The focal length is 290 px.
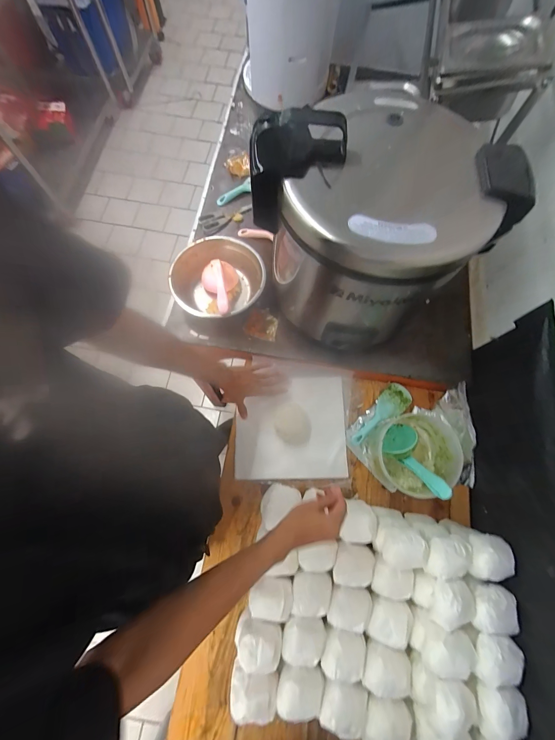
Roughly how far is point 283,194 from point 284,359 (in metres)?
0.378

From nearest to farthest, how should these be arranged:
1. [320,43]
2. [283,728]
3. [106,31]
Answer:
[283,728] → [320,43] → [106,31]

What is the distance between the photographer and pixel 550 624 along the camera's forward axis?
470 millimetres

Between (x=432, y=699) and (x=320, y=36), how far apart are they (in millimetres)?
1517

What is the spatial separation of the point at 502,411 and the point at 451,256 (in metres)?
0.427

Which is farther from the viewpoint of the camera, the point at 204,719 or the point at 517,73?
the point at 204,719

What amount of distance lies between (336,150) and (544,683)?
91.1 cm

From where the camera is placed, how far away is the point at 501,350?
713 mm

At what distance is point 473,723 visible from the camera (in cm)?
49.9

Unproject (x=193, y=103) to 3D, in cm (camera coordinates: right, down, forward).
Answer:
(-55.5, -175.4, 192.9)

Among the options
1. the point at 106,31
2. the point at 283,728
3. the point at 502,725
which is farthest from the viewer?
the point at 106,31

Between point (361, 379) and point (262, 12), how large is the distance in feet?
3.420

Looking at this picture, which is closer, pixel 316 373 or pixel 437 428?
pixel 437 428

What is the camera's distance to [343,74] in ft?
3.111

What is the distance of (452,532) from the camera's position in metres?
0.597

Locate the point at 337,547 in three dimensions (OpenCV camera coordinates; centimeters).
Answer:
(12.2, 36.2, 59.8)

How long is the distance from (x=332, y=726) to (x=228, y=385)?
629 millimetres

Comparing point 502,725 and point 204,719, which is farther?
point 204,719

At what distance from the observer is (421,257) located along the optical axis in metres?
0.425

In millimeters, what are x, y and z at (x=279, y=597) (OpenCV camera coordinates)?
(4, 427, 550)

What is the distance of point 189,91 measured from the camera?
200.8 cm

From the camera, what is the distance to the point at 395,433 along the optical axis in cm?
71.3

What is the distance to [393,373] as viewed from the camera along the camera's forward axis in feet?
2.403
